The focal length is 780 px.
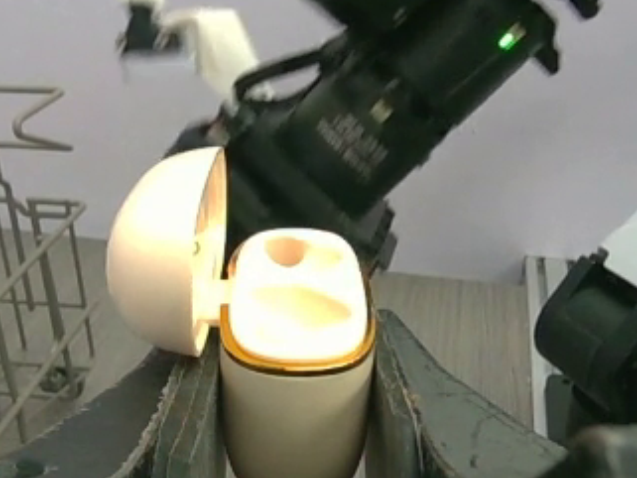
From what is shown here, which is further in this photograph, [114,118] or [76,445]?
[114,118]

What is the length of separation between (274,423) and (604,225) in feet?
2.403

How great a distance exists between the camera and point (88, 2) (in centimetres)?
77.8

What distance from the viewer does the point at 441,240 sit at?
0.821m

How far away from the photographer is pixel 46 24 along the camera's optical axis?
79.7cm

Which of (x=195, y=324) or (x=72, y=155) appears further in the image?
(x=72, y=155)

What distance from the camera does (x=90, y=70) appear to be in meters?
0.808

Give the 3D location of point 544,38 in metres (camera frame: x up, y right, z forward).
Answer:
(0.080, 0.090, 0.310)

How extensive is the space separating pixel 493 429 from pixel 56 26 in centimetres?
80.4

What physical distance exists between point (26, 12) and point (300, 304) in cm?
78.4

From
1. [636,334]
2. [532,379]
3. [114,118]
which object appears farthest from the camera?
[114,118]

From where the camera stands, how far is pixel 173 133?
81.6 cm

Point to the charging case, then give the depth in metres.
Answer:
(296, 324), 0.110 metres

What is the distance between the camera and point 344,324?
11.0 cm

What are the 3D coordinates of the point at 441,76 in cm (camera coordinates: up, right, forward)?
(6.4, 4.8, 30.4)

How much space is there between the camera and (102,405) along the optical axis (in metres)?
0.094

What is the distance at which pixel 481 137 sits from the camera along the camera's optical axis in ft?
2.509

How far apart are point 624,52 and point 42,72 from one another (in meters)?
0.582
